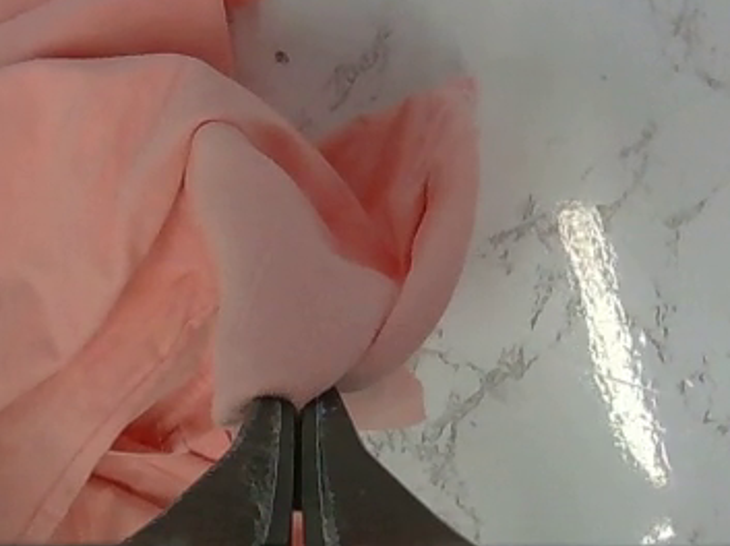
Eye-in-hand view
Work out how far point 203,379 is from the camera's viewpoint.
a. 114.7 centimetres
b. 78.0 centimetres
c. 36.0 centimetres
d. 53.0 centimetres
c.
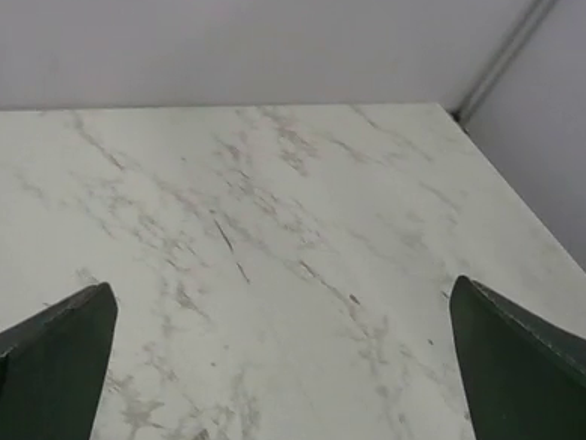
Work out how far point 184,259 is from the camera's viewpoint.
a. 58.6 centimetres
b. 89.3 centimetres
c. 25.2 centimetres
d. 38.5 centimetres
a.
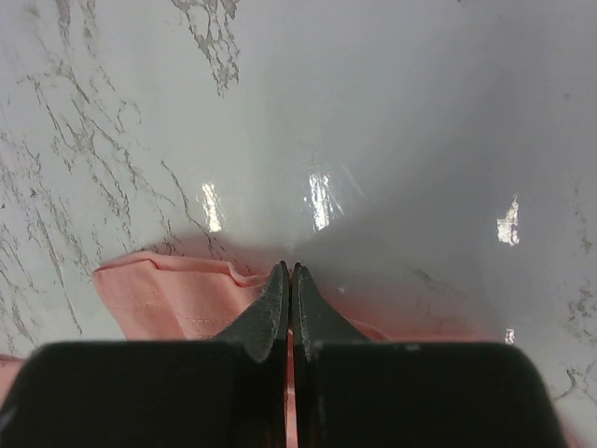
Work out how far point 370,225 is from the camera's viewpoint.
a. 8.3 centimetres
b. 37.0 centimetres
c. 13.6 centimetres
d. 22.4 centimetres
c.
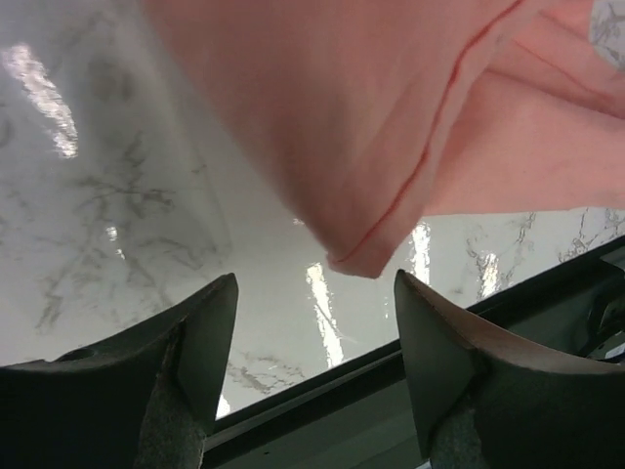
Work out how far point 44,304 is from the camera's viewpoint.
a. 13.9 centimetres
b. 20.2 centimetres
a.
